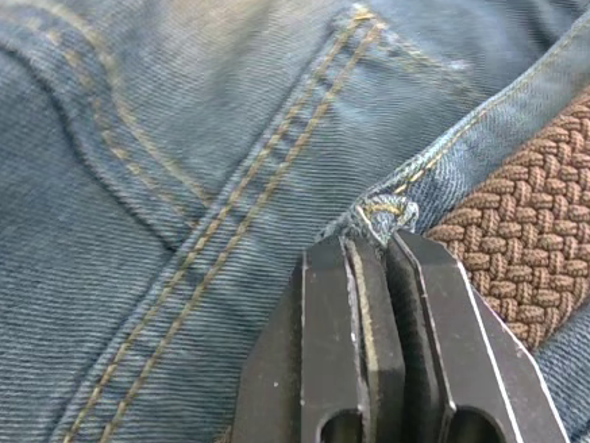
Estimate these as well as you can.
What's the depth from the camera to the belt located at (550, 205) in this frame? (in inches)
3.9 inches.

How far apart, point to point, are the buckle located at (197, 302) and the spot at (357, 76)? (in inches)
I can't spot any buckle.

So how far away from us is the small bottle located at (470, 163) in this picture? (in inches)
I can't find the small bottle in this picture.

